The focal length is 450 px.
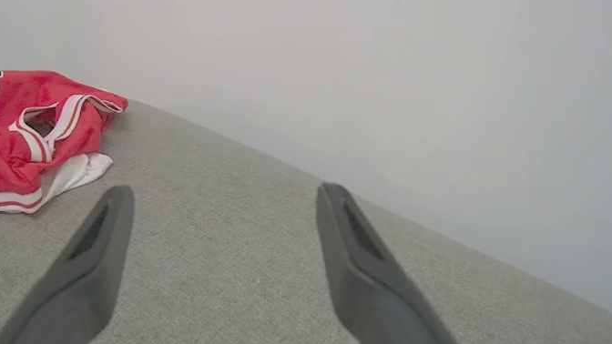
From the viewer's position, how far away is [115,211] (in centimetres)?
9.2

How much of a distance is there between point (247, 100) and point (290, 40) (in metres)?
0.121

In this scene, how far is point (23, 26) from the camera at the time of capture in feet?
2.746

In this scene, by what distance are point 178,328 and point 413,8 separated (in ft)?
1.357

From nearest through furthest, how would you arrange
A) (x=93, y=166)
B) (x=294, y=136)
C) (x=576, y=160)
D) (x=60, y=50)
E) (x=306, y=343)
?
(x=306, y=343) < (x=93, y=166) < (x=576, y=160) < (x=294, y=136) < (x=60, y=50)

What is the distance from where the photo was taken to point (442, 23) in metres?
0.512

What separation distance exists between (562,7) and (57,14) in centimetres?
80.5

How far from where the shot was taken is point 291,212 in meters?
0.426

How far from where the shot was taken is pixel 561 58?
1.585 ft

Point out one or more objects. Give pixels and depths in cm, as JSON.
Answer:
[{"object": "bunched garment", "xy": [10, 136], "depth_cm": 34.9}]

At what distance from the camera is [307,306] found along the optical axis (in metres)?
0.329

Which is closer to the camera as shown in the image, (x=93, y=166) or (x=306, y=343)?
(x=306, y=343)

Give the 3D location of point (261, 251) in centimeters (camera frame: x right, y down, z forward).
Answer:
(-3.7, 6.3, 36.9)

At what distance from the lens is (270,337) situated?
30.1 centimetres

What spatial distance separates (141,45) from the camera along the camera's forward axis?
0.717 meters

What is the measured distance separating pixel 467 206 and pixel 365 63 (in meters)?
0.209

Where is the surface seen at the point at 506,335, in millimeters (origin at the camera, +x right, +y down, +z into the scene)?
(134, 111, 353)

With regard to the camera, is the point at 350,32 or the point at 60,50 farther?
the point at 60,50
